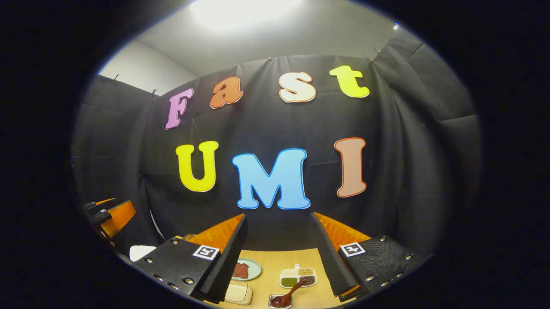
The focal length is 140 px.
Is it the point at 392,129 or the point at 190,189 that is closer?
the point at 392,129

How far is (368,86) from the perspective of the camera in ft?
1.798

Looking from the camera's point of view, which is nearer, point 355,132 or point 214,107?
point 355,132

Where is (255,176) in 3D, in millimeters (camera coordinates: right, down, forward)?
(-89, 95, 591)

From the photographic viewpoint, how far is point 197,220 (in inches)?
24.37

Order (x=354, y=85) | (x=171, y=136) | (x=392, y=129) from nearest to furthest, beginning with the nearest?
(x=392, y=129) < (x=354, y=85) < (x=171, y=136)

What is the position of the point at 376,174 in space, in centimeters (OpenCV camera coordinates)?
(46.4, 9.2, 50.9)

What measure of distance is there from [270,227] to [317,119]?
611mm

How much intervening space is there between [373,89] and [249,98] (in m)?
0.699

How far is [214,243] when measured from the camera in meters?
0.077

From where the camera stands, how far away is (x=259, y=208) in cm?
58.4

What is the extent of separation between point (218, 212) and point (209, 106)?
0.659 meters

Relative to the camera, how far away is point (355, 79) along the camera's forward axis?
1.857ft

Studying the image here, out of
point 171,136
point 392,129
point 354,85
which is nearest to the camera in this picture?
point 392,129

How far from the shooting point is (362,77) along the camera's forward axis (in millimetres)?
558

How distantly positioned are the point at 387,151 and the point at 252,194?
2.217 feet

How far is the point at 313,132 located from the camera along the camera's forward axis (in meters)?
0.573

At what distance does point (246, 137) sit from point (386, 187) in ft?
2.380

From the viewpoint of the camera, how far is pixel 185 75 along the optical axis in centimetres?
139.8

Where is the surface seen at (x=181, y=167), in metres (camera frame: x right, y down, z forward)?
(-0.538, 0.068, 0.646)

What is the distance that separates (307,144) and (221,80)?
2.271ft

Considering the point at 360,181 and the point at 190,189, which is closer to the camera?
the point at 360,181

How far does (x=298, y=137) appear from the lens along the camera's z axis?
58.2cm
